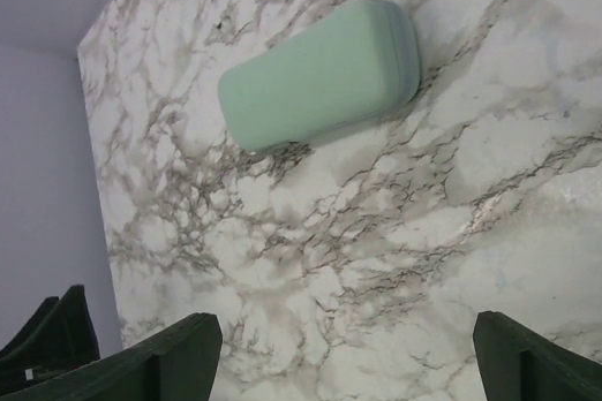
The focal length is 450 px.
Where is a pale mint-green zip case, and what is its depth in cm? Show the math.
Location: (351, 69)
Edge pixels: (305, 31), (336, 127)
Size in pixels = sqrt((336 - 305)**2 + (127 - 31)**2) = 101 px
Actual size ~ 6.7 cm
Distance from the camera = focal length * actual size / size in pixels = 450 * 6.7 / 101 = 29.9 cm
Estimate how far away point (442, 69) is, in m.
0.304
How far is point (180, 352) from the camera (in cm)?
11.8
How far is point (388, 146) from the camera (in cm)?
34.2
